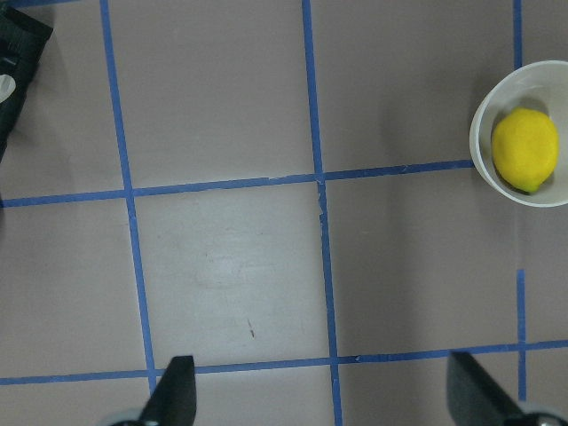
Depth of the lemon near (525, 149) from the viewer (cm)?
43.9 cm.
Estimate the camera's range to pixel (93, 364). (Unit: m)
0.543 m.
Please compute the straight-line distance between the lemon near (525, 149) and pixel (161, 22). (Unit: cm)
43.6 cm.
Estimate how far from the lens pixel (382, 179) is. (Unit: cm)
50.2 cm.
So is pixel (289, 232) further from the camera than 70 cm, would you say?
No.
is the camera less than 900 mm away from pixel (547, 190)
Yes.
